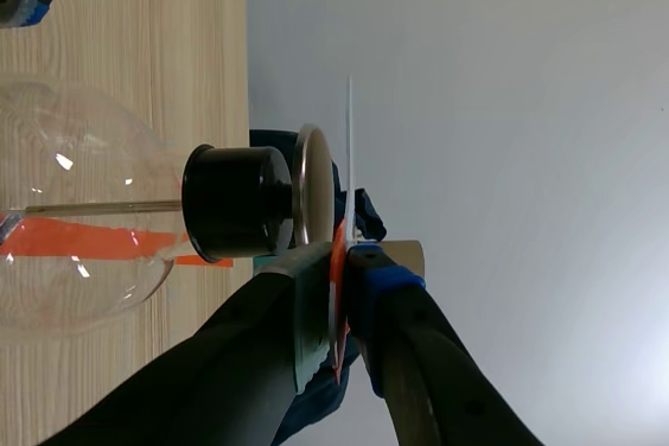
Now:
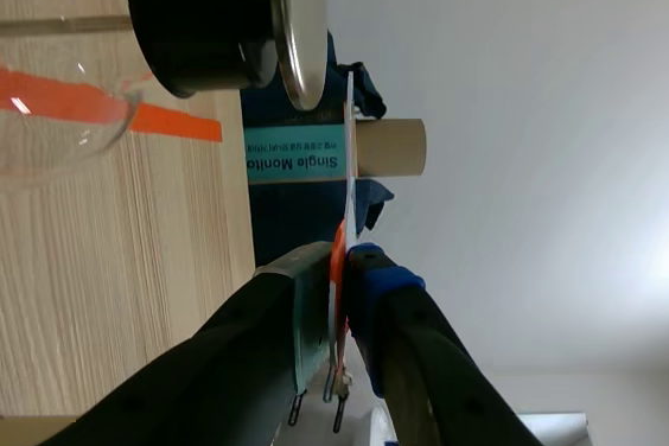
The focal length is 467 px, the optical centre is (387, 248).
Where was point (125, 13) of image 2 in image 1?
[176, 199]
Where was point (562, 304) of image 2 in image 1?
[572, 417]
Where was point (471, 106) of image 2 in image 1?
[466, 223]
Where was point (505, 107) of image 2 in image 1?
[498, 224]
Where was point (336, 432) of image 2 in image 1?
out of view
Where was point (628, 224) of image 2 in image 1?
[628, 333]
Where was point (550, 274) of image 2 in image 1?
[556, 386]
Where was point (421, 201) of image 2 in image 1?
hidden
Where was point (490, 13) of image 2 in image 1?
[478, 143]
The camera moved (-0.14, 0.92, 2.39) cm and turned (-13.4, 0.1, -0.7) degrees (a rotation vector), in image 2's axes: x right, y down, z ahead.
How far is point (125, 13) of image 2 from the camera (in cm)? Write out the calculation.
Match in image 1: (176, 199)
Lens distortion: small
Without the rotation = (176, 199) rotated by (13.4, -0.1, 0.7) degrees = (165, 81)
Disparity in y = 81 - 13 = 68 px
Pixels from centre = 81 - 248 = -167 px
Depth = (focal length * move down - pixels from centre * move ahead) / disparity = (467 * 0.92 - (-167) * 2.39) / 68 = (429.64 - (-399.13)) / 68 = 828.77 / 68 = 12.2 cm
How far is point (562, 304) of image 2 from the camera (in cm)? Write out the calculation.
Match in image 1: (572, 417)
Lens distortion: small
Without the rotation = (572, 417) rotated by (13.4, -0.1, 0.7) degrees = (560, 303)
Disparity in x = 560 - 562 = -2 px, too small to triangulate
Depth by eye ≈ 196.4 cm
